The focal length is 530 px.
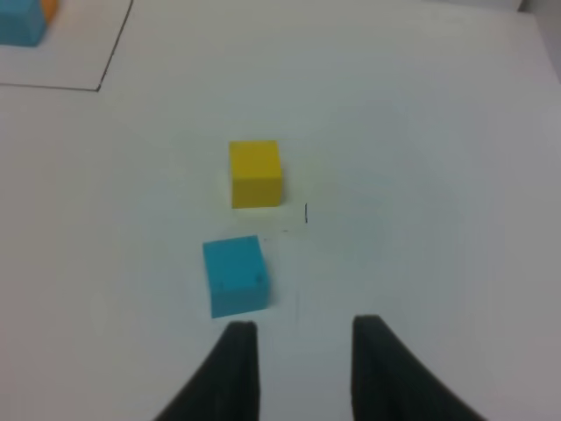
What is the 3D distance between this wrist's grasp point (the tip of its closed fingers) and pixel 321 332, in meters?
0.269

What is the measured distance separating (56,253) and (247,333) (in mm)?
334

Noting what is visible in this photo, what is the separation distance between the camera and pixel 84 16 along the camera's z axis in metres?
0.590

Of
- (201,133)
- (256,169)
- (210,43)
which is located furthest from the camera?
(210,43)

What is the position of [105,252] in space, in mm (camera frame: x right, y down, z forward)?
(-134, 31, 406)

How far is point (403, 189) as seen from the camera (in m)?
0.477

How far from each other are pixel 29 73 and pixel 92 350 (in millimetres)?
306

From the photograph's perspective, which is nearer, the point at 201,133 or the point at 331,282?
the point at 331,282

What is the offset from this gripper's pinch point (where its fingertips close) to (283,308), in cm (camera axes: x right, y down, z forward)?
(-0.2, 4.1, 27.1)

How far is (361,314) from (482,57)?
380 millimetres

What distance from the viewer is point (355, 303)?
400 mm

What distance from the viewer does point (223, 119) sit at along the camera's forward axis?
1.675 ft

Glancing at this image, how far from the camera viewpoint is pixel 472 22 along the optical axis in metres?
0.667

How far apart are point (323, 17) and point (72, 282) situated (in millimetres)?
427

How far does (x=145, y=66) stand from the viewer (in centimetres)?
55.0

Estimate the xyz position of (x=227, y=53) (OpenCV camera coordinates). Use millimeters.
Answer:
(-59, -170, 578)

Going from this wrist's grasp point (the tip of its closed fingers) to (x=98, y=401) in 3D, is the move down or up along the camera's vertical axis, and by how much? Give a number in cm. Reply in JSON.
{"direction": "down", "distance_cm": 8.9}

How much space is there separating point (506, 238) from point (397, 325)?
13.6 centimetres

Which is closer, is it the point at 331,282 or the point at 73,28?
the point at 331,282

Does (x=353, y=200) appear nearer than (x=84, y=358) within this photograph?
No

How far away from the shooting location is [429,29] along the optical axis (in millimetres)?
646

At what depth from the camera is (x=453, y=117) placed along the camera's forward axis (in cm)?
54.7

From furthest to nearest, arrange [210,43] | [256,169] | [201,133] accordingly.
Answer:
[210,43] → [201,133] → [256,169]

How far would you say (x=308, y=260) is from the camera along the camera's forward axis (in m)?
0.420

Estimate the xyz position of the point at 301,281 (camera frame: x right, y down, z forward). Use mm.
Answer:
(15, 54, 407)

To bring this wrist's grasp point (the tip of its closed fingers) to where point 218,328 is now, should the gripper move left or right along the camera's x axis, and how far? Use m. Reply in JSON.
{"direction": "left", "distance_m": 0.047}

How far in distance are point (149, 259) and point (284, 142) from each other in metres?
0.172
